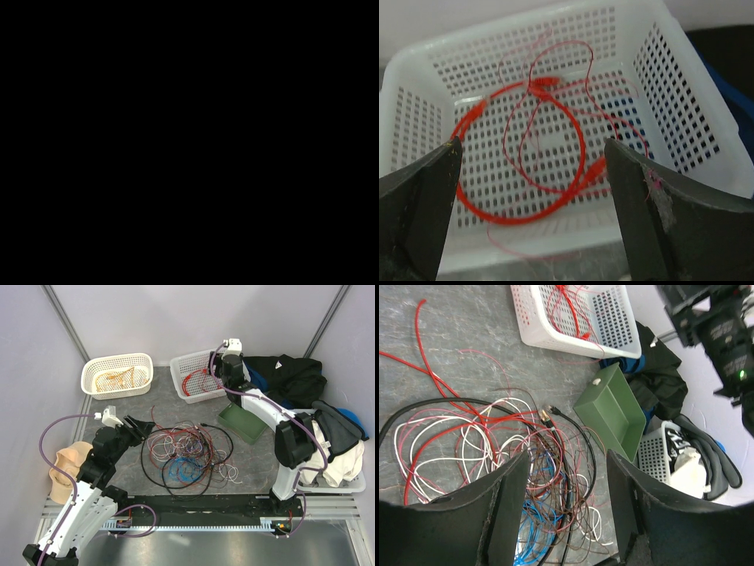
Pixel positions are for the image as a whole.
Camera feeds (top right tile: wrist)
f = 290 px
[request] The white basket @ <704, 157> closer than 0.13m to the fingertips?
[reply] no
